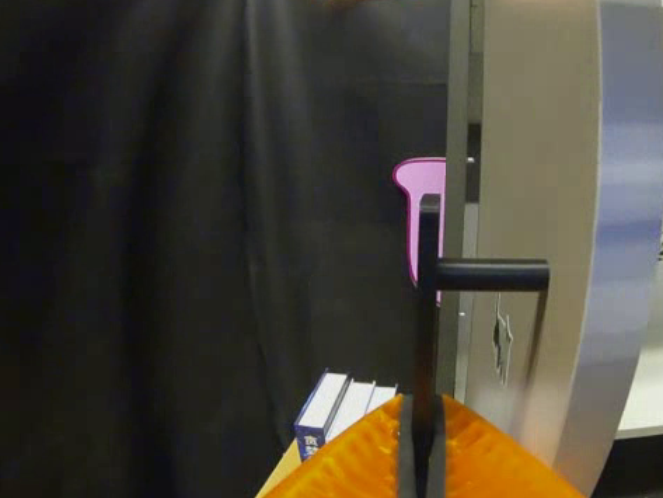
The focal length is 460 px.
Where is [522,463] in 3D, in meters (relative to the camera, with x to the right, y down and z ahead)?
(0.040, 0.058, 0.085)

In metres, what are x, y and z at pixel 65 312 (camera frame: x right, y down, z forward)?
(-0.414, 0.118, 0.598)

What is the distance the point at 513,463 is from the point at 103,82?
721 millimetres

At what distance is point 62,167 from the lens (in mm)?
571

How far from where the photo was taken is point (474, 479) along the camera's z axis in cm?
8.3

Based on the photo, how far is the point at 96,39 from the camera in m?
0.56

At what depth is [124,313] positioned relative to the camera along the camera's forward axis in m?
0.65

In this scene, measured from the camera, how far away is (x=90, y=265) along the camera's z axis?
2.020ft

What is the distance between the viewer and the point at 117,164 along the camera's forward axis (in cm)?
62.1

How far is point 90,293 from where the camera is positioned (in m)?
0.62

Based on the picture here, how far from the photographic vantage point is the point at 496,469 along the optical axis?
0.279 feet

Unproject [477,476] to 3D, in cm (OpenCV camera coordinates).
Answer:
(2.9, 5.8, 8.4)

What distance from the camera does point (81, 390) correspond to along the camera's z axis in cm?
61.4
